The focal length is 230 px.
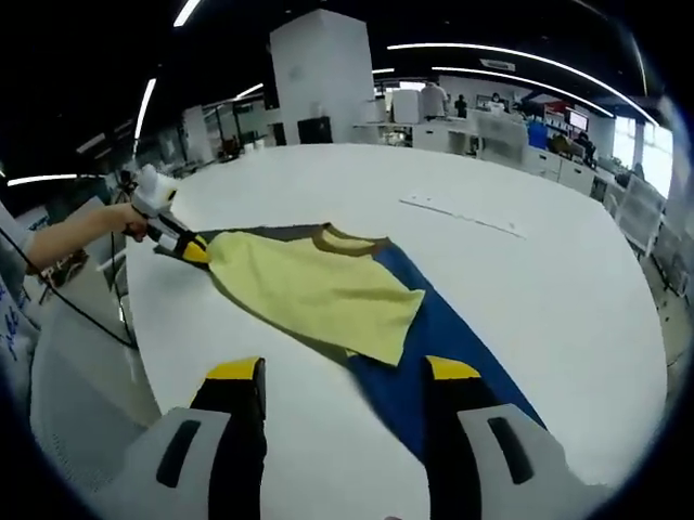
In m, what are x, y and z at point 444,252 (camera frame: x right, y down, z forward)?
(0.156, -0.012, 0.335)

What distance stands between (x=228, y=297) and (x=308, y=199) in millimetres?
334

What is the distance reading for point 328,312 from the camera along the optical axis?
0.250m

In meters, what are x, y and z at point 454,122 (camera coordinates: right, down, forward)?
(1.331, -1.651, 2.156)

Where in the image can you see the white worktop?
(542, 282)

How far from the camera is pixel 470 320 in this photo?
23.2 centimetres

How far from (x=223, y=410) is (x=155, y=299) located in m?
0.398

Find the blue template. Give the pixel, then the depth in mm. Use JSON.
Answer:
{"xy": [449, 347], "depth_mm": 208}

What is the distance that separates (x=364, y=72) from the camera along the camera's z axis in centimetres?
250.0

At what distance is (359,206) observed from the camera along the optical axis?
0.491 meters

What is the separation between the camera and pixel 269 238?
42.0cm

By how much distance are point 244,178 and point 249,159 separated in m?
0.493

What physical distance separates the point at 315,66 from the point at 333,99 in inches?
22.09

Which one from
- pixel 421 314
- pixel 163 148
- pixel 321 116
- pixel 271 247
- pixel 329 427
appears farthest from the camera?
pixel 163 148

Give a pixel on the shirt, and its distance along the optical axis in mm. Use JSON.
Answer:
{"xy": [309, 287], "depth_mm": 298}

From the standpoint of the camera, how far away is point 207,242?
17.77 inches

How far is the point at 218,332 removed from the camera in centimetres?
25.6

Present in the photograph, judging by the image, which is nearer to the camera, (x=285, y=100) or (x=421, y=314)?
(x=421, y=314)

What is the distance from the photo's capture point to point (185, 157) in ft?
15.232

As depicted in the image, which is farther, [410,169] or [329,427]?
[410,169]
